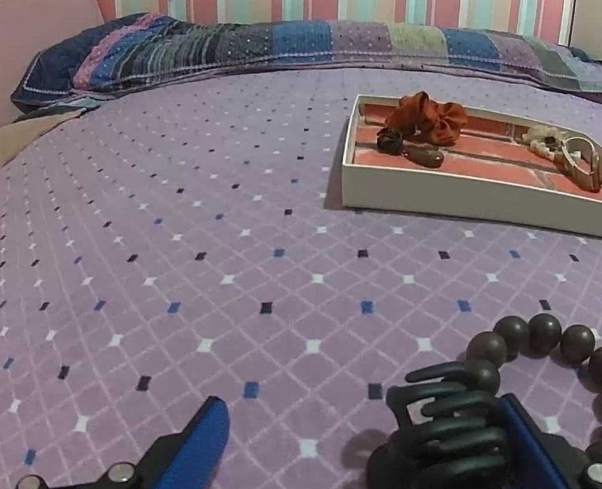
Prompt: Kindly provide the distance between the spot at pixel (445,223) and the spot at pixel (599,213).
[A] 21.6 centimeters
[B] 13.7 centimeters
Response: B

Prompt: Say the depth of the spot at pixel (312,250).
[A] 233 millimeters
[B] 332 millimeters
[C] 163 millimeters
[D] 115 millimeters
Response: A

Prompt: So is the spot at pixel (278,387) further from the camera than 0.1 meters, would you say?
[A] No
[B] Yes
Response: B

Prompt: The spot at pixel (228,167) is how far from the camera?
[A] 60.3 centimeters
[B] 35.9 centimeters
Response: B

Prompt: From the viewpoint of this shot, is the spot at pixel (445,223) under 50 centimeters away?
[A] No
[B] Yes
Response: B

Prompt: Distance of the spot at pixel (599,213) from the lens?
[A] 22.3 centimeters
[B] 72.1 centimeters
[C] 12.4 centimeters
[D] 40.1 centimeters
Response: A

